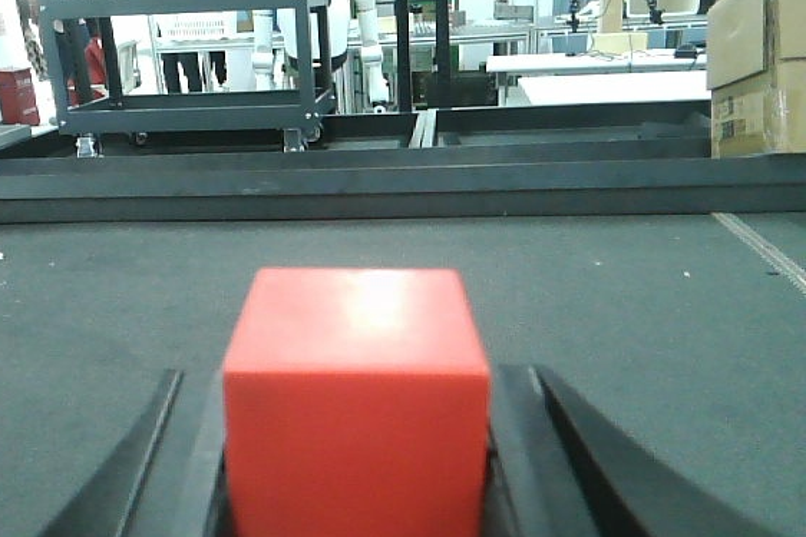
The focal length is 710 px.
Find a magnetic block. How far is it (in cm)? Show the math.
Pixel: (357, 374)
Edges: (227, 426), (486, 426)
Apparent size = 486 - 227 = 259 px
True size ≈ 3.2 cm
Depth = focal length · true size / apparent size = 710 · 3.2 / 259 = 8.8 cm
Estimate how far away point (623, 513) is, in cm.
7.5
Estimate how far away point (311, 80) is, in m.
1.706
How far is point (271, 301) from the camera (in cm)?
9.8
